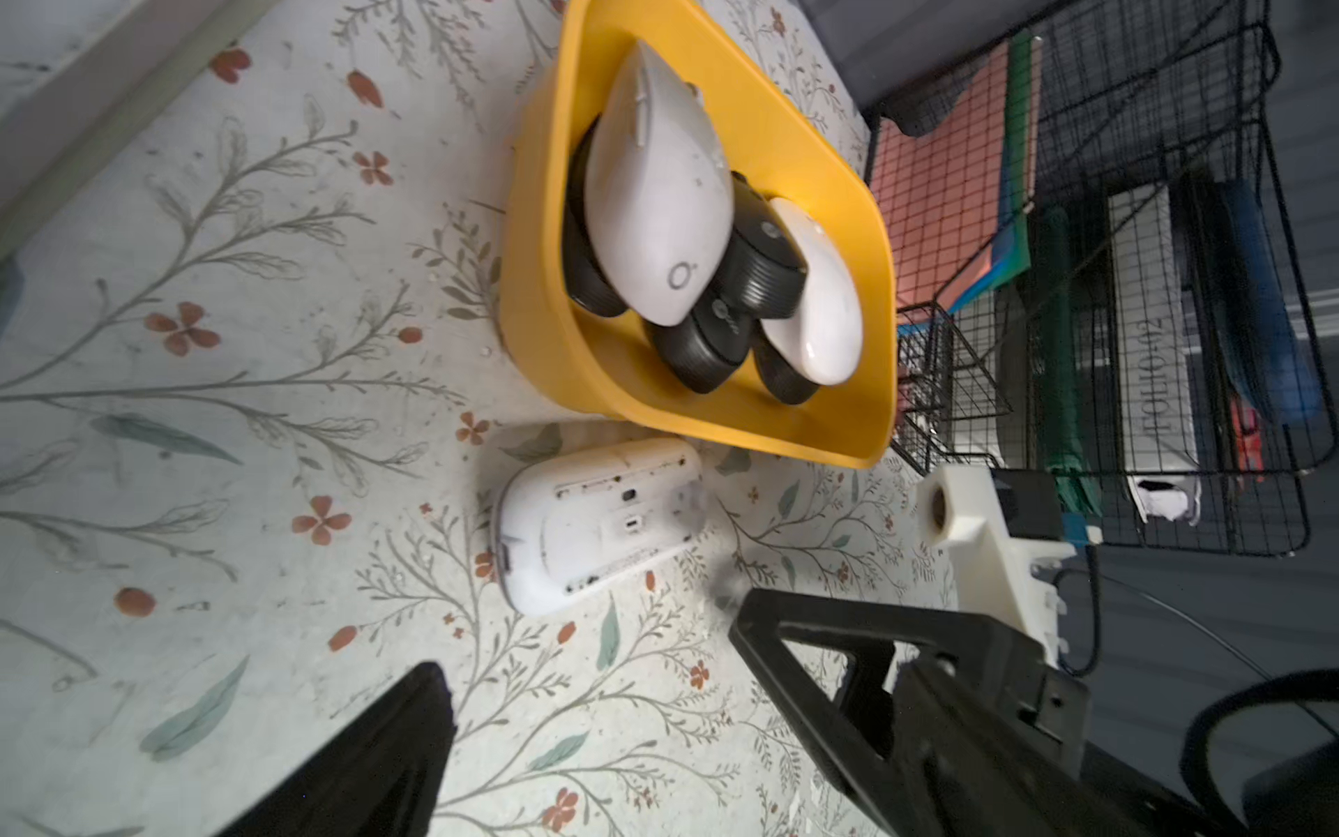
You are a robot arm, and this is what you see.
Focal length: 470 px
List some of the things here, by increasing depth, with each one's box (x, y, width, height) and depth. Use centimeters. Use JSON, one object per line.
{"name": "white computer mouse", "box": [584, 40, 150, 286], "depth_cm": 17.2}
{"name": "white computer mouse", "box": [492, 437, 217, 179], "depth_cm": 17.5}
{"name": "white computer mouse", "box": [760, 197, 103, 189], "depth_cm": 25.4}
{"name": "green folder", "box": [949, 31, 85, 283], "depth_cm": 31.7}
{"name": "pink folder", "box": [870, 43, 138, 267], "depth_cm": 38.1}
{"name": "black wire basket", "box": [868, 0, 471, 556], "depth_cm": 45.6}

